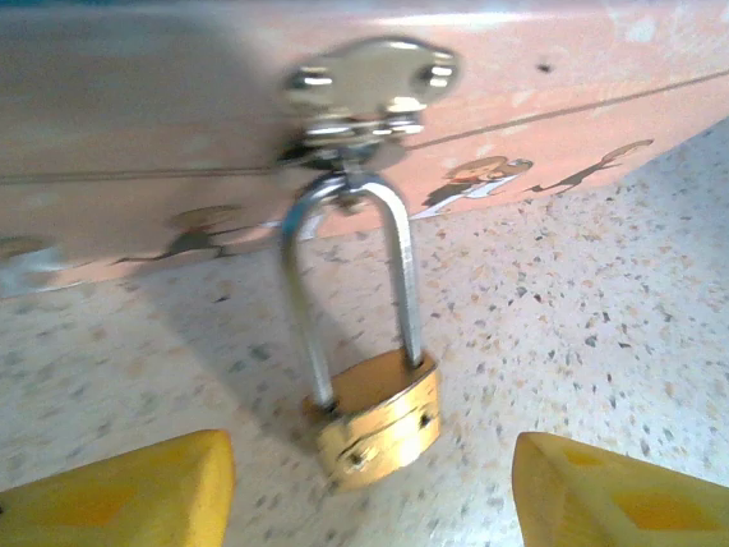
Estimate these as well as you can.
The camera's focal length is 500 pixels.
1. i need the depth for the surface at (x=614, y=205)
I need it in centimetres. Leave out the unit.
16.4
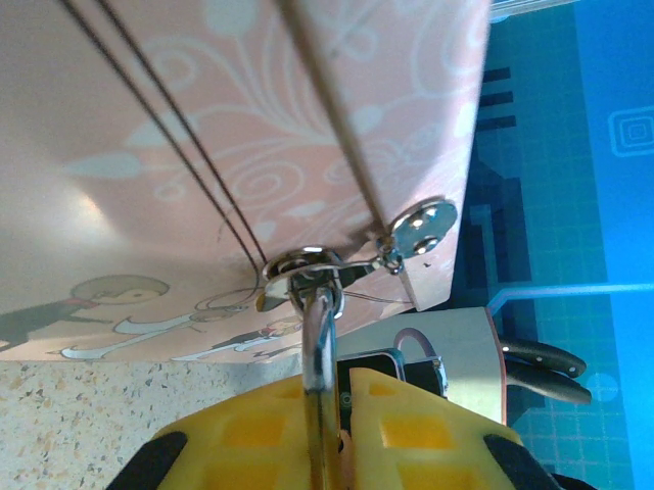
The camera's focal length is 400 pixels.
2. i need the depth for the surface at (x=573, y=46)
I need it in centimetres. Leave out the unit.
65.4
